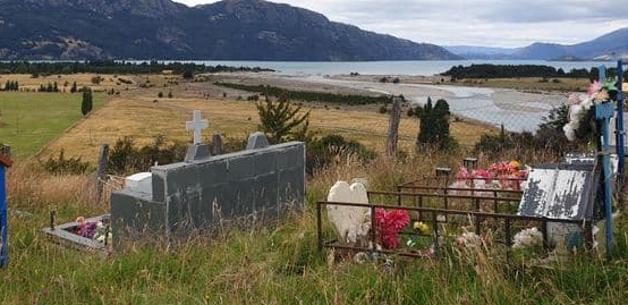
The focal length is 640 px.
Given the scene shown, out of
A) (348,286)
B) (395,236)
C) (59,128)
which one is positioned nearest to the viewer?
(348,286)

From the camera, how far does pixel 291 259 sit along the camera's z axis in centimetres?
564

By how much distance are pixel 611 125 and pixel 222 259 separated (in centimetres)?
525

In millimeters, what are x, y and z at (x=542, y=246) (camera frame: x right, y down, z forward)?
(1811, 746, 5036)

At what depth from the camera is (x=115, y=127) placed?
62420mm

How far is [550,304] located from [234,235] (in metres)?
3.63

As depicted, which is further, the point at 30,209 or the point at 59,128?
the point at 59,128

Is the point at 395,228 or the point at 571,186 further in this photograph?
the point at 395,228

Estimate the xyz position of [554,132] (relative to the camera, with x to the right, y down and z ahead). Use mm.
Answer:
(5857, -496, 15387)

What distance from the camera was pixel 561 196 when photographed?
5.12m

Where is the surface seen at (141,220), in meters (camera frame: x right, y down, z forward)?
(-2.01, 0.79, 7.41)

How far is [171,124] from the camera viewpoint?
2476 inches

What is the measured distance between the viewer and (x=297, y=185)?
369 inches

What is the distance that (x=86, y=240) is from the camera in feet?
26.6

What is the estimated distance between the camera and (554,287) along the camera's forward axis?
14.4ft

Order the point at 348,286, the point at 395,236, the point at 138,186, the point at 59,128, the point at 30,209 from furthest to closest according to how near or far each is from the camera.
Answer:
the point at 59,128, the point at 30,209, the point at 138,186, the point at 395,236, the point at 348,286

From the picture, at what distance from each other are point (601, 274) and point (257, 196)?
4.97 metres

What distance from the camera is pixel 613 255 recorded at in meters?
4.86

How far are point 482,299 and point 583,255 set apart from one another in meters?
1.03

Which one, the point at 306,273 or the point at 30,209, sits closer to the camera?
the point at 306,273

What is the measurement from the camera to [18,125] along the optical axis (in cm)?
6529

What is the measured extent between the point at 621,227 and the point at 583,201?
0.97 metres

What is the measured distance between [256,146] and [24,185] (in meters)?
5.50
